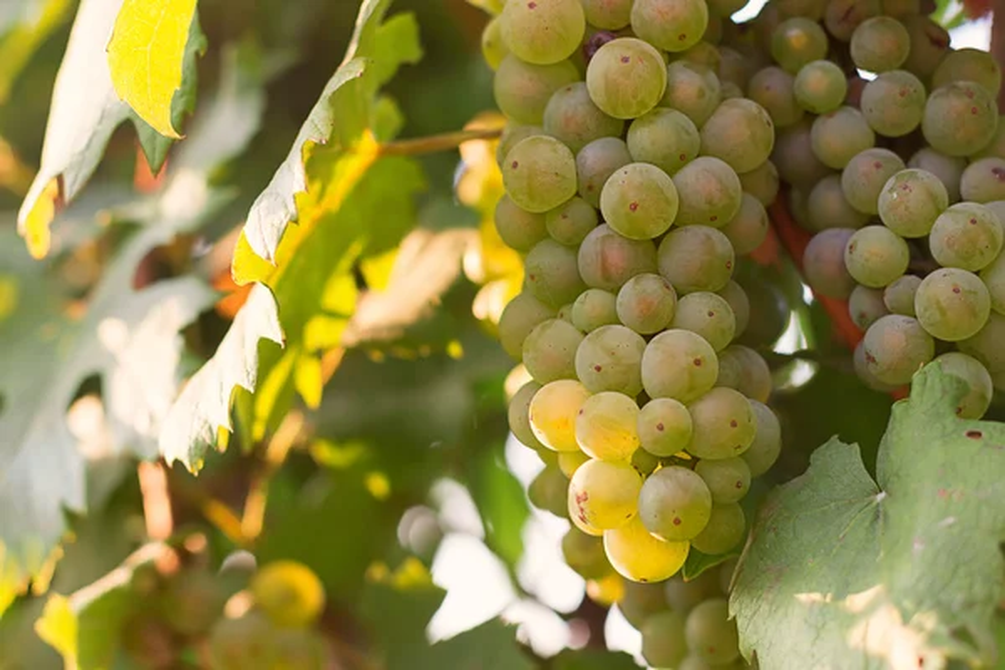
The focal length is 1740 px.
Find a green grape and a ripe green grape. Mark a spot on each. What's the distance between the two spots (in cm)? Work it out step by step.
Green grape: pixel (530, 87), depth ~ 33.0 cm
Ripe green grape: pixel (627, 77), depth ~ 31.0 cm
Offset in the image plane ~ 1.7 cm
Depth offset = 33.0 - 31.0 = 2.0 cm
Distance = sqrt(offset in the image plane**2 + depth offset**2) = sqrt(1.7**2 + 2.0**2) = 2.6 cm
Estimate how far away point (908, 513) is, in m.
0.286
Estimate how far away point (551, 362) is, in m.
0.310
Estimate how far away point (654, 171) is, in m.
0.308
